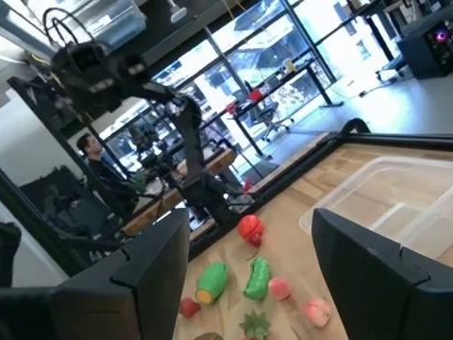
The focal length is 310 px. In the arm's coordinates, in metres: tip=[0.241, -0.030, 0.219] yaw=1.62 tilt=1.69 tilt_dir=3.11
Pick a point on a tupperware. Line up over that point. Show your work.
Tupperware: pixel (401, 203)
Where the gripper would land: below the picture
Gap right in the picture ~ 0.135 m
Gap up in the picture ~ 0.318 m
Picture right, in the arm's axes = (cos(yaw), sin(yaw)) = (cos(1.62), sin(1.62)) = (-0.049, 0.999)
Picture up, in the arm's axes = (-sin(yaw), cos(yaw)) = (-0.999, -0.049)
Move = gap right * picture right + gap up * picture up = 0.135 * (-0.049, 0.999) + 0.318 * (-0.999, -0.049) = (-0.324, 0.119) m
New position = tip + move = (0.241, -0.030) + (-0.324, 0.119) = (-0.083, 0.089) m
Length of the move = sqrt((-0.324)**2 + 0.119**2) = 0.345 m
Lined up already (within 0.02 m)? 0.345 >= 0.02, so no
